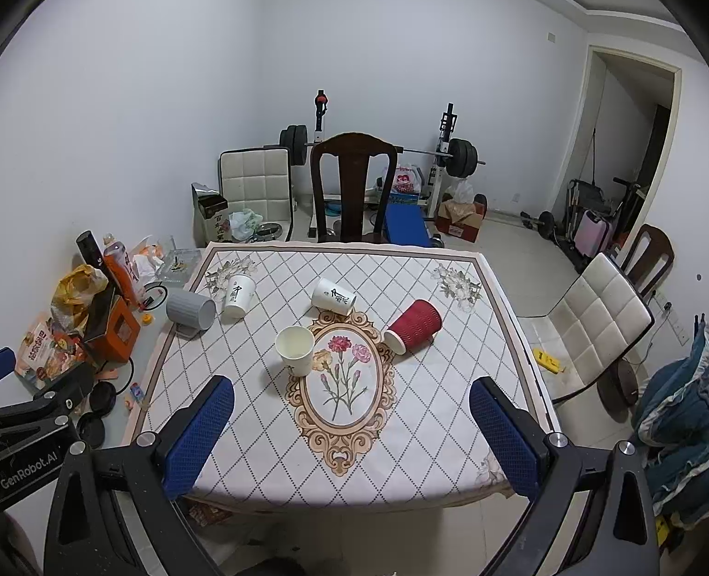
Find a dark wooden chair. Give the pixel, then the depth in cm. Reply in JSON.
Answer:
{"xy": [352, 191], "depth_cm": 138.7}

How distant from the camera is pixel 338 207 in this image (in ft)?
8.203

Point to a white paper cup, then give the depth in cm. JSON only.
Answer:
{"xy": [333, 296], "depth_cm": 64.6}

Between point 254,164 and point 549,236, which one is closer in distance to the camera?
point 254,164

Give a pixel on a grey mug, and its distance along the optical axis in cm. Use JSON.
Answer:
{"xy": [190, 311], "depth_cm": 56.4}

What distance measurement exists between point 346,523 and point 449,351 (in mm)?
844

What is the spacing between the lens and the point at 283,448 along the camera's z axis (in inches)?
17.26

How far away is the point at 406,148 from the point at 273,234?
1546mm

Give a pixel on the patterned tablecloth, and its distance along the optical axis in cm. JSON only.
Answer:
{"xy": [423, 422], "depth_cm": 49.3}

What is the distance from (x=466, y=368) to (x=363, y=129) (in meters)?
2.179

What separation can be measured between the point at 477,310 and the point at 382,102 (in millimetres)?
2031

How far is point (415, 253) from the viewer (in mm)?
886

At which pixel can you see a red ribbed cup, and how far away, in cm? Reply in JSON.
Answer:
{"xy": [413, 326], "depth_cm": 58.3}

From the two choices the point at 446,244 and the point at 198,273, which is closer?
the point at 198,273

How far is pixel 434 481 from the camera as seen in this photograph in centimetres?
40.4

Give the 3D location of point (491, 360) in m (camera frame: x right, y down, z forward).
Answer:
(0.325, 0.169, 0.604)

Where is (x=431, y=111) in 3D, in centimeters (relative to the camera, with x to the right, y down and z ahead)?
(65.9, -151.0, 203.7)

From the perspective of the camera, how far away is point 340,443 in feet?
1.495

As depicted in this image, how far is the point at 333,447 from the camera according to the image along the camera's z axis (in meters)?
0.449

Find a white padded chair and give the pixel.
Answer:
(598,315)

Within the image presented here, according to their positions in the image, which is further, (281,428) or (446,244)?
(446,244)

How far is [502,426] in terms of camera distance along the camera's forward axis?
0.276 feet

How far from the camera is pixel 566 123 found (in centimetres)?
195.6
